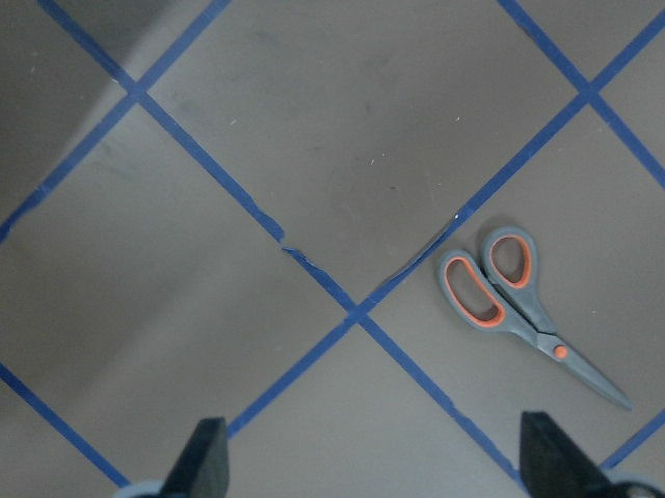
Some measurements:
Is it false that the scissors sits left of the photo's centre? yes
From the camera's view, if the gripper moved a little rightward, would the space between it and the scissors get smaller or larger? smaller
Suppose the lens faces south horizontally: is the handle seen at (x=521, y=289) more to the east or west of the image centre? west
